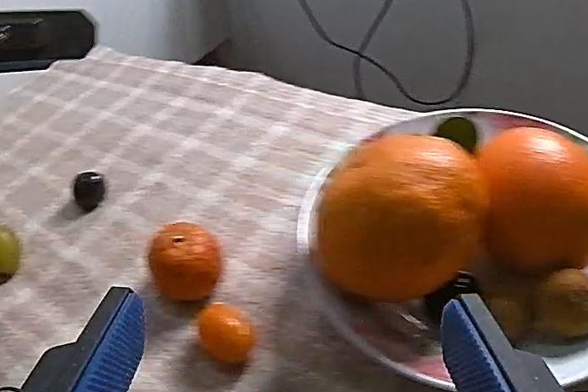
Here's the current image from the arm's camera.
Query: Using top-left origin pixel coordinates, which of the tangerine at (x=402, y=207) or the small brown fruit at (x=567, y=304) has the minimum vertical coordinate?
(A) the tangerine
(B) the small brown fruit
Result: (A) the tangerine
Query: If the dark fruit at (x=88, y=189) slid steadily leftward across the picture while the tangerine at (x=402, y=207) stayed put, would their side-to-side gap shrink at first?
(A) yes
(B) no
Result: (B) no
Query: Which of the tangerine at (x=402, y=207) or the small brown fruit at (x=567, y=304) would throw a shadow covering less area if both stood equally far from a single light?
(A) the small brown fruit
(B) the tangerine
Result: (A) the small brown fruit
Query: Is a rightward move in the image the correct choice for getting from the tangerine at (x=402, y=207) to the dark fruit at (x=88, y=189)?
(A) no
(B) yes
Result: (A) no
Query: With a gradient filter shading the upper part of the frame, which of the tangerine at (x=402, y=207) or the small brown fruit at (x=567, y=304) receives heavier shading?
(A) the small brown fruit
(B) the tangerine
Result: (B) the tangerine
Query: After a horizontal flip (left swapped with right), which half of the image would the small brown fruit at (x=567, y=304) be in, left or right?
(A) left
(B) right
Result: (A) left
